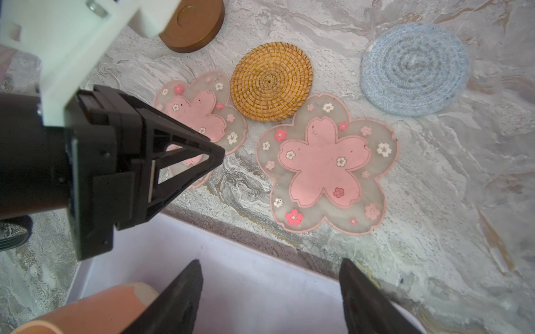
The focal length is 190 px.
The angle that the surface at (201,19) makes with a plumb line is 87°.
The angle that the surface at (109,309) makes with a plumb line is 2°.
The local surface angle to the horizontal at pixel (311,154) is 1°.
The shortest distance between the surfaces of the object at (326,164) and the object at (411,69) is 13 mm.
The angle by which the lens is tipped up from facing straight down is 16°.
